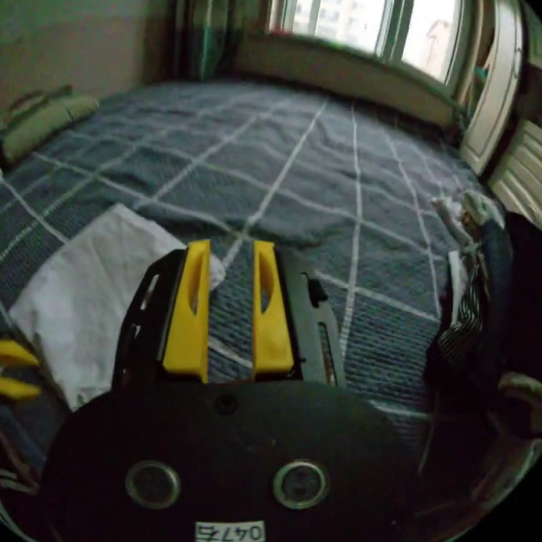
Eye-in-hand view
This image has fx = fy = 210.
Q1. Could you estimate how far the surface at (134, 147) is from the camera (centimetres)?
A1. 41.3 cm

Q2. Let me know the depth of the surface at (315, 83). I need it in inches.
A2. 46.3 in

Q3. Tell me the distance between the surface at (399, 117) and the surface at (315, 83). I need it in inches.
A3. 27.7 in

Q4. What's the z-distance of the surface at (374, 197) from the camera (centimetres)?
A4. 47.9 cm

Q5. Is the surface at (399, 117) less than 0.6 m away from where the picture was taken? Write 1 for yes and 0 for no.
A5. 0

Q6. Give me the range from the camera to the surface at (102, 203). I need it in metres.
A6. 0.297 m

